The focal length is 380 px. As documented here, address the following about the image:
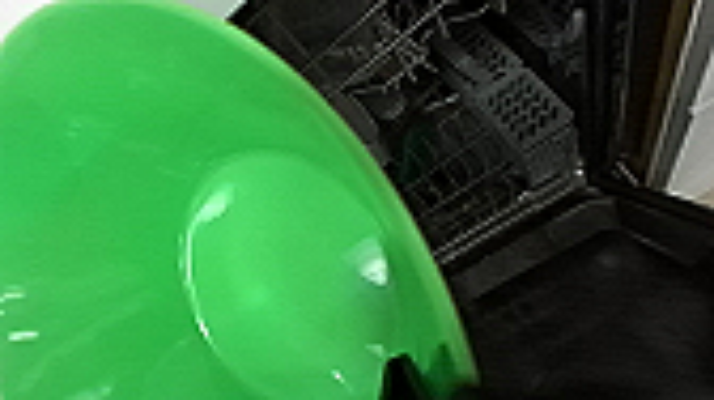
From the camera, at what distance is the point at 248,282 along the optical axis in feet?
0.54

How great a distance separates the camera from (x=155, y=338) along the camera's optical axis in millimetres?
163

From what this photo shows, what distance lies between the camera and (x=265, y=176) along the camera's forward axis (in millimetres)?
146

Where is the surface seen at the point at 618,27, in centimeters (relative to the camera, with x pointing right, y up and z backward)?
(23.9, 15.7, -34.9)

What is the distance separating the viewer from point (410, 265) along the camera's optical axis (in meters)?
0.09

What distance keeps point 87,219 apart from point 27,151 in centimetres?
3.1

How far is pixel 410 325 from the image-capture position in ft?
0.36

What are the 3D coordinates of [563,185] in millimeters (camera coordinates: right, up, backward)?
(315, 23, -584)

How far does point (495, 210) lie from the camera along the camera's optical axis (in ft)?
1.88

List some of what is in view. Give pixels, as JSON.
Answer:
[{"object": "wire rack", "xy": [469, 138]}]

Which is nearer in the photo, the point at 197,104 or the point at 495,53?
the point at 197,104

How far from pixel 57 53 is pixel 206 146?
4.9cm

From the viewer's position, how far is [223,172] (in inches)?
5.91

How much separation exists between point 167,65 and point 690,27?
1.237 ft

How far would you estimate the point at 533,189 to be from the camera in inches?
22.81

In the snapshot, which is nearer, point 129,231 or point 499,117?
point 129,231

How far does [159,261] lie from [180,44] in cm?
10.0

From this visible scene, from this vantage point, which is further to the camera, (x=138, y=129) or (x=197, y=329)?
(x=197, y=329)
